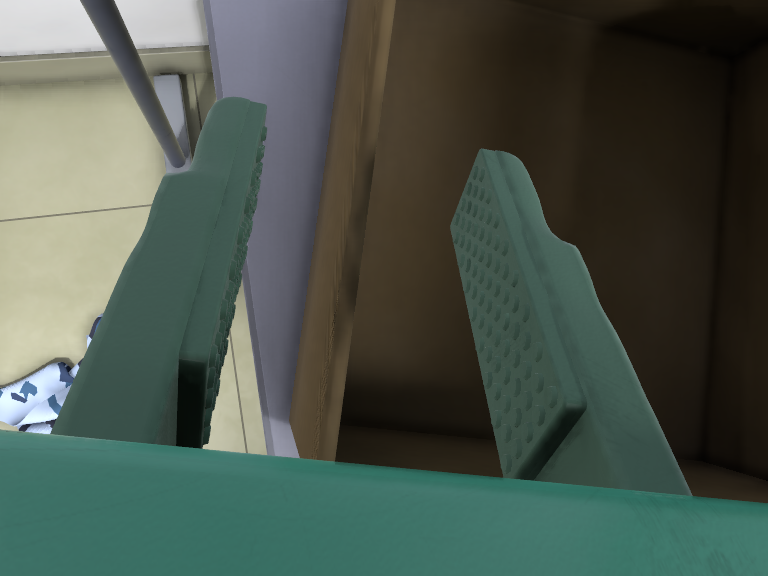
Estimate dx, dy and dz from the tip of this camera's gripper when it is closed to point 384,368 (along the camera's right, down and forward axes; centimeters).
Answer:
(0.5, 7.0, 13.0)

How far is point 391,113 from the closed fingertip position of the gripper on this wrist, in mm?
147

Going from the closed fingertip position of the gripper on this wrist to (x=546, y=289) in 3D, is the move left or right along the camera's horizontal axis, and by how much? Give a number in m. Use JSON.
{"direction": "right", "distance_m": 0.031}

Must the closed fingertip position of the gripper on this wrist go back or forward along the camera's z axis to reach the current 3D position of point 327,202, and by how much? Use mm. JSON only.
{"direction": "forward", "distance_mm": 84}

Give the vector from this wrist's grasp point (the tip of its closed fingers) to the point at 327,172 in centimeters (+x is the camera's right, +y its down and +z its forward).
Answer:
(-1.9, -1.5, 10.7)

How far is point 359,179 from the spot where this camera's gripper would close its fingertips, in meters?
0.008

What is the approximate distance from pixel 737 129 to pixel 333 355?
0.898 ft

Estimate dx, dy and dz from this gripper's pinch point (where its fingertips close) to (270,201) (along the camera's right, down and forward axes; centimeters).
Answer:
(-4.7, -0.6, 12.9)

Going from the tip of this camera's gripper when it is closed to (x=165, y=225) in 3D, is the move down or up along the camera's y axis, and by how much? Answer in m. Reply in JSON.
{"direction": "down", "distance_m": 0.024}

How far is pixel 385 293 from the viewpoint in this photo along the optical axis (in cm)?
27.5

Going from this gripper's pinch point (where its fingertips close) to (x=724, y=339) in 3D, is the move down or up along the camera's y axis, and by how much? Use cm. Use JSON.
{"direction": "down", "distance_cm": 5.9}

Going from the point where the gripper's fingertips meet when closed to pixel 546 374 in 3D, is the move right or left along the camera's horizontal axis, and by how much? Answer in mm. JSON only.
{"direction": "right", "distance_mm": 28}

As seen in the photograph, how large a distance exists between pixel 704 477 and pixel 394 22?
24.3 centimetres

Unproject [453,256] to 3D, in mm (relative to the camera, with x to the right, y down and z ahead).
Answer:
(33, -15, 282)

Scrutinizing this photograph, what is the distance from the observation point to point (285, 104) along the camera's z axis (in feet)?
0.904

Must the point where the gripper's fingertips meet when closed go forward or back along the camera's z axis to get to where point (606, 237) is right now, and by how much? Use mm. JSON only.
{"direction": "forward", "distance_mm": 156}

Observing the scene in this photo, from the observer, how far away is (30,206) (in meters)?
0.933

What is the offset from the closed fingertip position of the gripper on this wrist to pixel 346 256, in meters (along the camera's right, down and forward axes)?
(-0.005, 0.026, 0.003)

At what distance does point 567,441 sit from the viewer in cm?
8.4

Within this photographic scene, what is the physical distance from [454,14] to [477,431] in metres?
0.199
